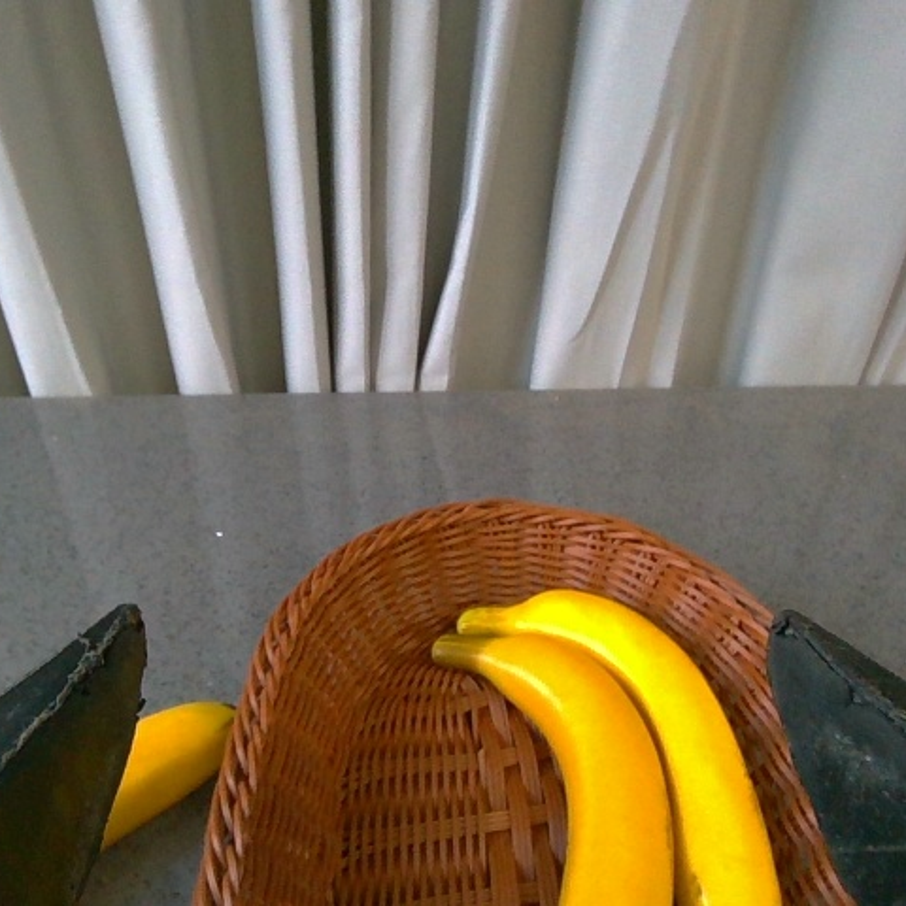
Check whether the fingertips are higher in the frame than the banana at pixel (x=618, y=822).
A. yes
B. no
A. yes
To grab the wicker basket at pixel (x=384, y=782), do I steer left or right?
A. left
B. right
A. left
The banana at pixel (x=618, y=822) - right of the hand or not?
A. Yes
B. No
A. Yes
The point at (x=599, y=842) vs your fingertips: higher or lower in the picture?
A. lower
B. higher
A. lower
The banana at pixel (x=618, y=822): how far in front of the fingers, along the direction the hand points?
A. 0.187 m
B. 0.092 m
B. 0.092 m
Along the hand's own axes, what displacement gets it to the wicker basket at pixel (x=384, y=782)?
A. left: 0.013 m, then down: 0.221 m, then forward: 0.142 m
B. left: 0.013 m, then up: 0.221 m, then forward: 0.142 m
A. left: 0.013 m, then down: 0.221 m, then forward: 0.142 m
